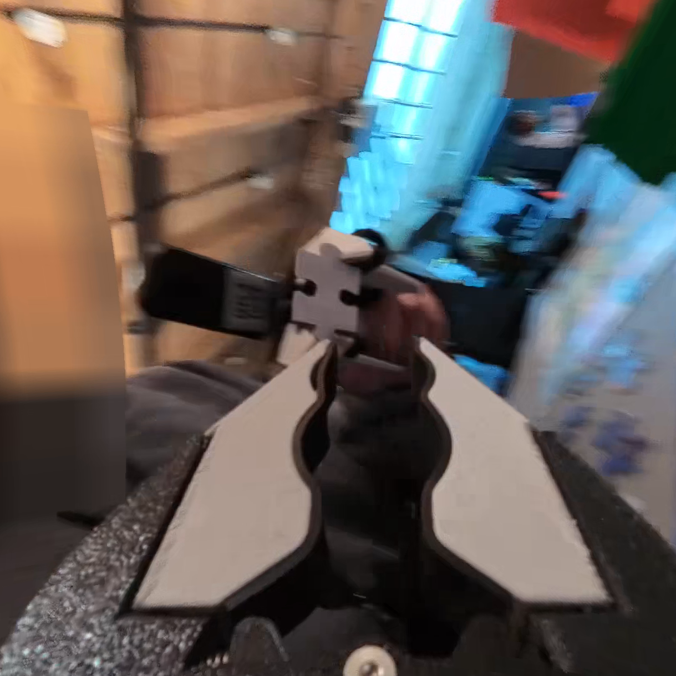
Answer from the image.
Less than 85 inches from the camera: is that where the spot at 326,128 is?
No
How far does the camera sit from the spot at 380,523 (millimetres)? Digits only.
386
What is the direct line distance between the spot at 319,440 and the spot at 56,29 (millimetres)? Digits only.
3327
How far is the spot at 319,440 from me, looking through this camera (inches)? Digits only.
4.1
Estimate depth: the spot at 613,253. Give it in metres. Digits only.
0.490
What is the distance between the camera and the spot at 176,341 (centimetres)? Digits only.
476.9
